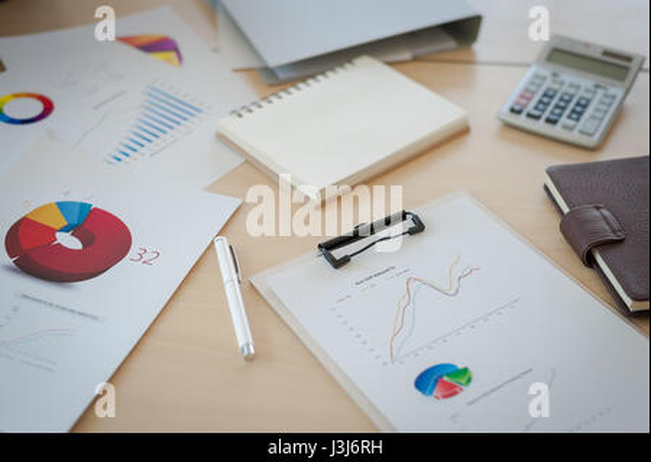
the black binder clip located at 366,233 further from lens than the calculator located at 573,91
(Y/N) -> N
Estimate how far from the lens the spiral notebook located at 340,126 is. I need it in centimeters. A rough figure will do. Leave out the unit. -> 99
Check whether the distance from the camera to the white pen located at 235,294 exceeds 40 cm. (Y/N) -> Y
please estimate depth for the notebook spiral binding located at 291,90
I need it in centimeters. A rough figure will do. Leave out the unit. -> 104
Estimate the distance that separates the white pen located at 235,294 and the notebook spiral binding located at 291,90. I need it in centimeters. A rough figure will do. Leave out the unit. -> 30
